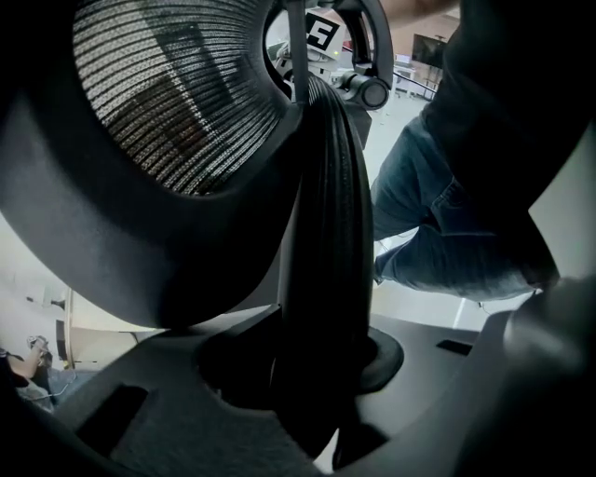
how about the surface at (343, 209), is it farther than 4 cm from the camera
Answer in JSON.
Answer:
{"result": true}
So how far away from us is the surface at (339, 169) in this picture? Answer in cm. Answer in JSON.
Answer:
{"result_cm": 7.5}
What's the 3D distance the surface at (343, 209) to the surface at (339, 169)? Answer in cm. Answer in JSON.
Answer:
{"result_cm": 2.5}
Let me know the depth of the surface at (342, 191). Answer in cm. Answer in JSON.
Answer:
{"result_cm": 7.3}
